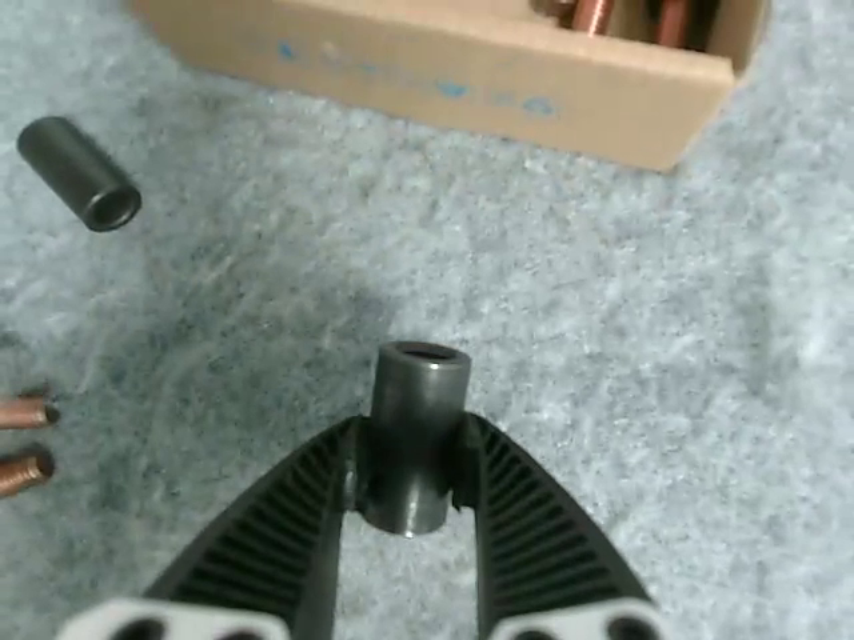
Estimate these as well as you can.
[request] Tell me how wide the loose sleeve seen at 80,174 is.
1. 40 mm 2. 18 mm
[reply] 2
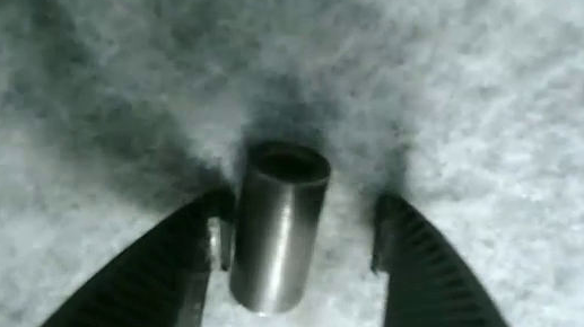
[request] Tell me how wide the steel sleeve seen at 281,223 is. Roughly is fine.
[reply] 18 mm
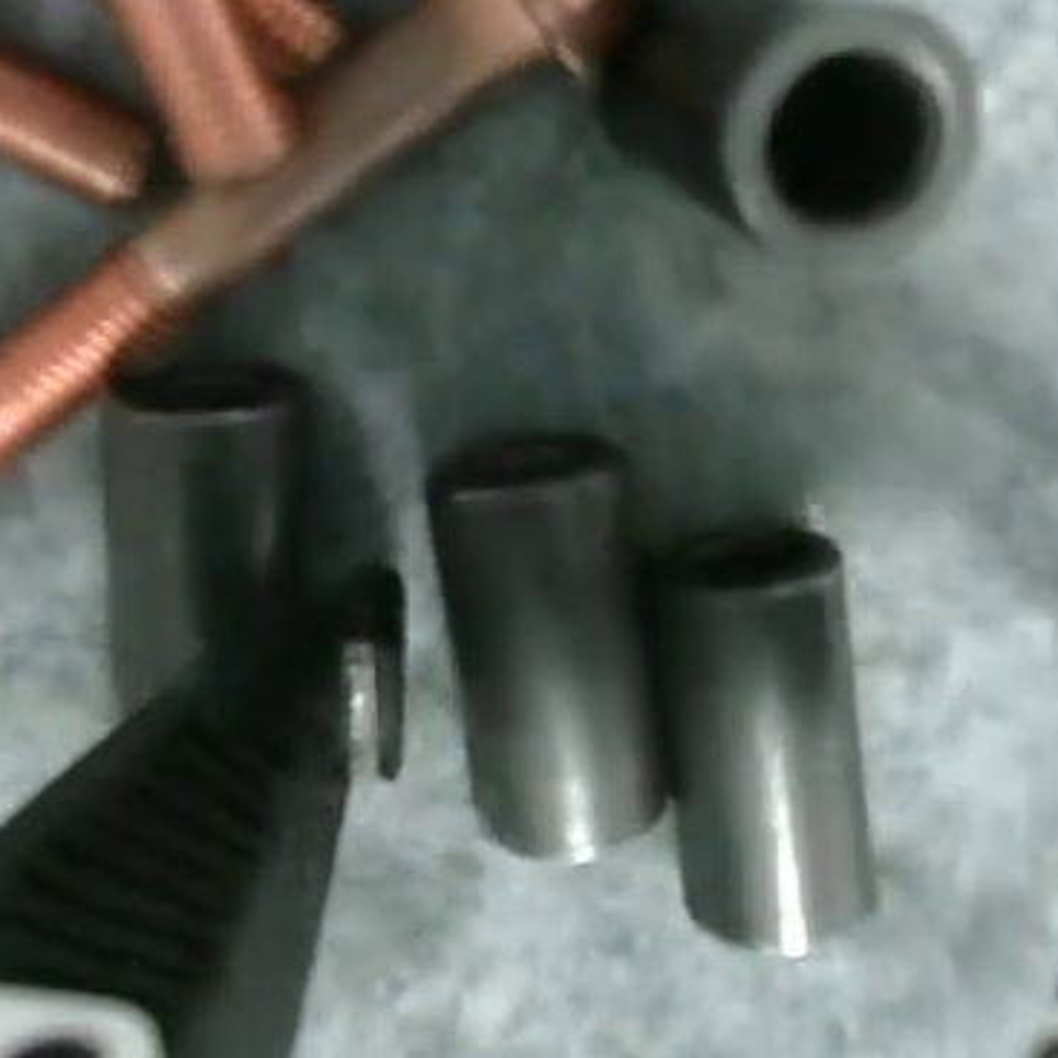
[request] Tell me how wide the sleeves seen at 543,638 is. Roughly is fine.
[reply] 17 mm
